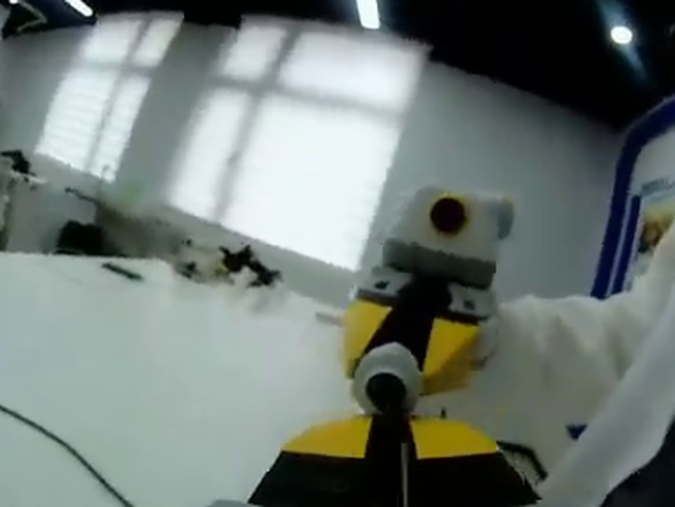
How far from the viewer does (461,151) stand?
7.663 feet

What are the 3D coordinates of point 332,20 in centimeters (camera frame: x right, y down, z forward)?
(-9.5, -181.7, 253.4)

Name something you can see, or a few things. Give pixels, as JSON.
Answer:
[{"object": "white cable gland", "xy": [387, 383]}]

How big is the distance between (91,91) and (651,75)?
15.826 feet

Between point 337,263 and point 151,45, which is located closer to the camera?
point 337,263

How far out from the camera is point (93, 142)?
2.88 metres

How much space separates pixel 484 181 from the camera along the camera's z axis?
2.30 metres

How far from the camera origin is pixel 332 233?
2488 millimetres

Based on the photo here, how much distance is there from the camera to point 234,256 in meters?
1.86

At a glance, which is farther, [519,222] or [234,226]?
[234,226]

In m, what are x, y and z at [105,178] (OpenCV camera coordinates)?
(-2.090, -0.644, 2.832)

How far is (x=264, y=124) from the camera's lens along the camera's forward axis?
8.513 ft

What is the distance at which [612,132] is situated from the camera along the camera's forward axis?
82.55 inches

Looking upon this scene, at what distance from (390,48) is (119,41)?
2.77 m

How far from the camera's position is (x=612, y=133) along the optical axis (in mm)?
2096

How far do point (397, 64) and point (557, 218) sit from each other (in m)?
1.57

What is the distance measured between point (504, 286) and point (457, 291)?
89.19 inches

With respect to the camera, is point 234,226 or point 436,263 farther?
point 234,226
